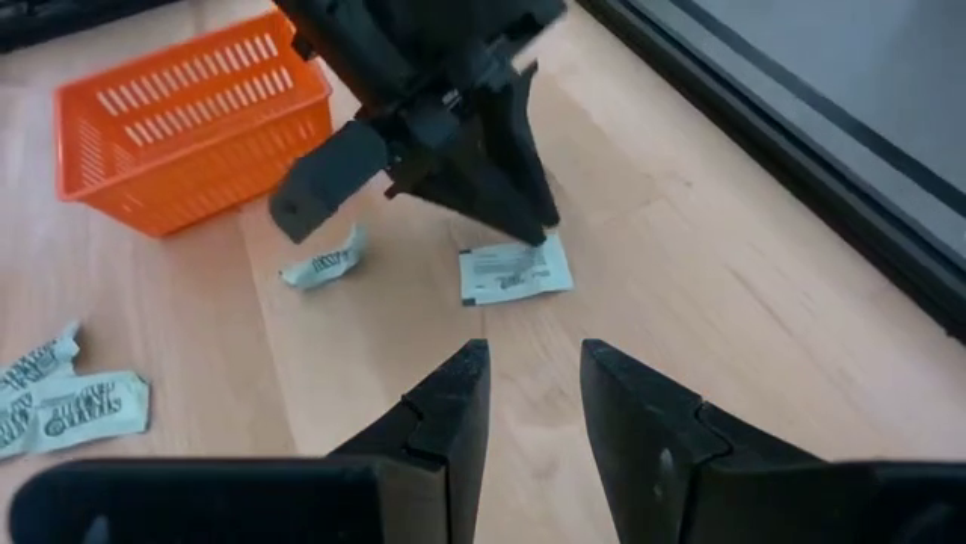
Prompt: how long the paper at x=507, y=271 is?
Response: 60 mm

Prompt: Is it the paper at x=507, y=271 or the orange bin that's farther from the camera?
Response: the orange bin

